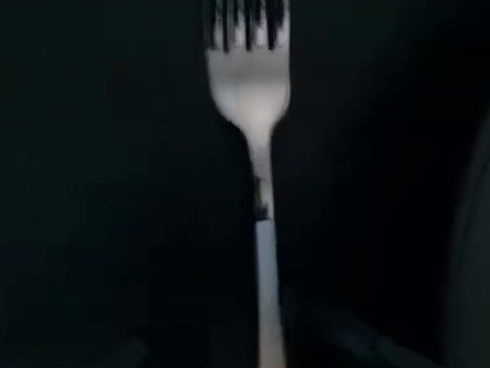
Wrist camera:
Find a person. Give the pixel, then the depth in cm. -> person not found
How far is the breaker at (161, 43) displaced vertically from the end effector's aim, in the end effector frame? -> not found
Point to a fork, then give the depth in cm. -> (250, 101), 10.6 centimetres
